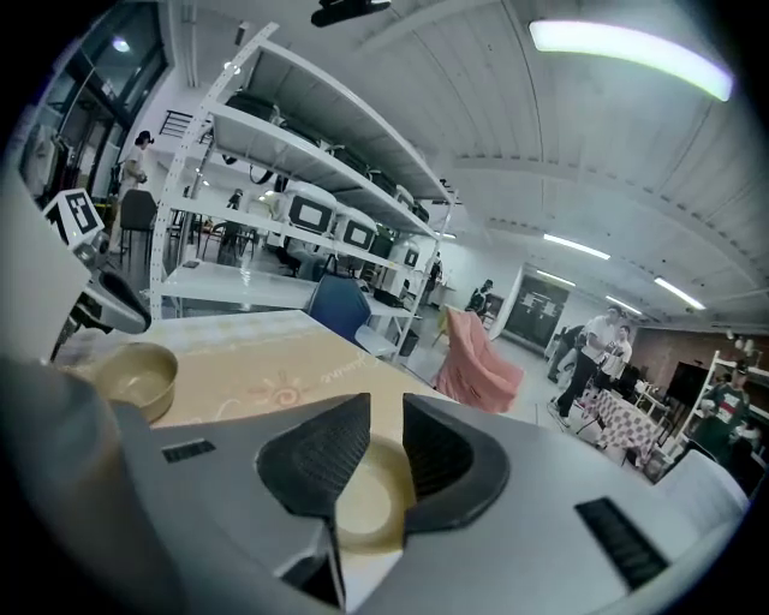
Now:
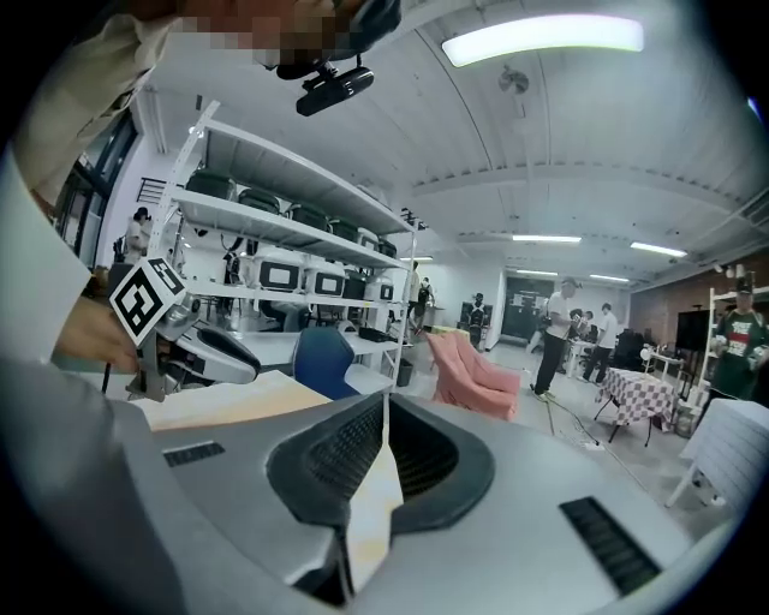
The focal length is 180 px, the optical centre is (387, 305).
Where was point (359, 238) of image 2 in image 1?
[396, 195]
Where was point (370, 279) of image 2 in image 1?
[398, 240]
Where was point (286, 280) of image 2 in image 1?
[316, 221]
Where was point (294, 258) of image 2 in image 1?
[329, 200]
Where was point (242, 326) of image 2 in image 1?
[252, 268]
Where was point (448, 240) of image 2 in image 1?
[477, 222]
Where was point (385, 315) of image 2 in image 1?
[400, 282]
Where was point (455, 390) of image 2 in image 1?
[465, 369]
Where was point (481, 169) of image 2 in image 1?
[531, 158]
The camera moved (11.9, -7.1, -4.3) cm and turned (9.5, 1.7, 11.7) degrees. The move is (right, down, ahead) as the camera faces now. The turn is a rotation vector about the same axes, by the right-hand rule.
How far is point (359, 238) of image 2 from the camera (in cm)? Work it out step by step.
Same point in image 1: (396, 195)
Lens distortion: too large to triangulate
Depth ≈ 155.2 cm
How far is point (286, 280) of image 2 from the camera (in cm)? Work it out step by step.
Same point in image 1: (316, 221)
Lens distortion: too large to triangulate
Depth ≈ 100.8 cm
